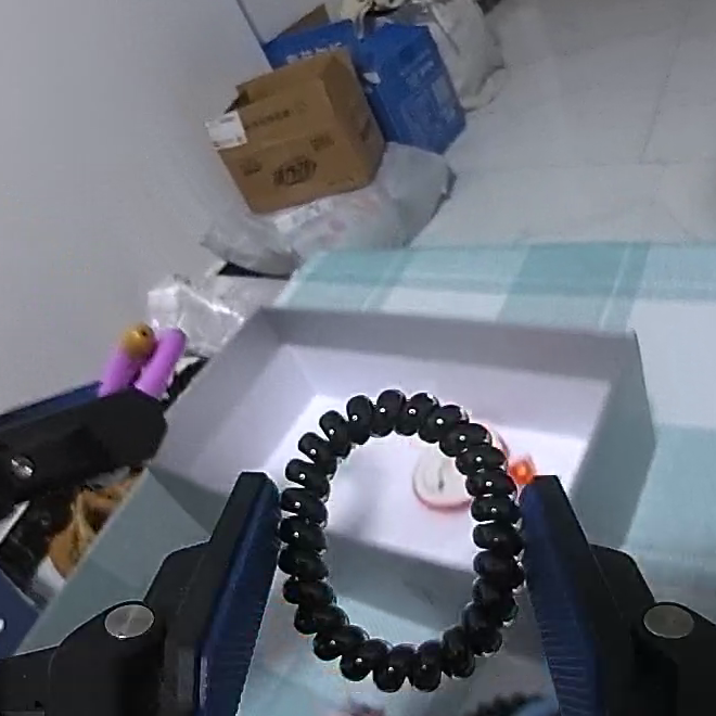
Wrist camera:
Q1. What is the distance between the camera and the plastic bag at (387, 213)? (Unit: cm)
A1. Around 118.8 cm

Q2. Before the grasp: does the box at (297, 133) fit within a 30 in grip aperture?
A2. Yes

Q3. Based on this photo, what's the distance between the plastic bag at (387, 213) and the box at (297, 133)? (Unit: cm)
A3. Around 21.7 cm

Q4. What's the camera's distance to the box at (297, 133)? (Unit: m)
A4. Around 1.160 m

